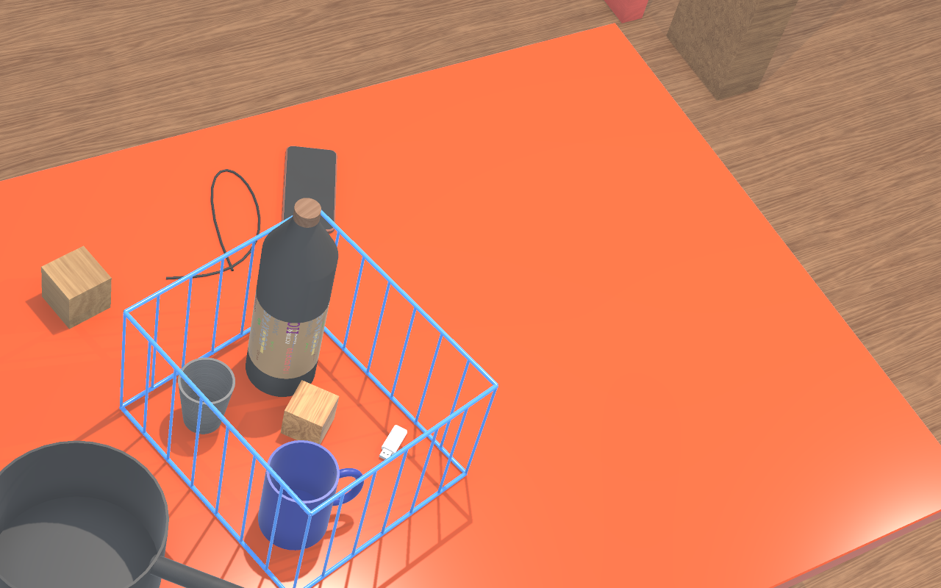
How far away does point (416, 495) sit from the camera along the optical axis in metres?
1.95

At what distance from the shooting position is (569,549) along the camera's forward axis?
6.559 feet

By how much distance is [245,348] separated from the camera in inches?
82.25

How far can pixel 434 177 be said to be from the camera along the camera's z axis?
7.633ft

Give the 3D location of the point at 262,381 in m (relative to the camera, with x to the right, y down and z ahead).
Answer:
(-0.256, 0.108, 2.039)

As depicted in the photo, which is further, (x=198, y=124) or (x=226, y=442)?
(x=198, y=124)

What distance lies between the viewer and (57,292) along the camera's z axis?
2.03m

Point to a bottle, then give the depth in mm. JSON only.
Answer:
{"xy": [291, 302], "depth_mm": 1904}

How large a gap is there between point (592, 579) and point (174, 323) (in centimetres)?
61.3

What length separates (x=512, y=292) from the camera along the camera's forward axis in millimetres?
2226

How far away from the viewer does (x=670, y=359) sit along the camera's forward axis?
220.6 centimetres

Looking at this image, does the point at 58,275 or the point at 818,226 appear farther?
the point at 818,226

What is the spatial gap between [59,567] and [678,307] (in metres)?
0.90

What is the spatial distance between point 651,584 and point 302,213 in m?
0.62

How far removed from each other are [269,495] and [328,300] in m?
0.24

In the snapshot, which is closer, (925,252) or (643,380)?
(643,380)

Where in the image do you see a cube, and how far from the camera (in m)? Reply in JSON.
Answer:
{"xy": [76, 287], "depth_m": 2.024}

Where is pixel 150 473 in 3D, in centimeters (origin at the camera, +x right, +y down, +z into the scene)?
(-35.2, 19.8, 182.4)

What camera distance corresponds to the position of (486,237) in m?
2.28
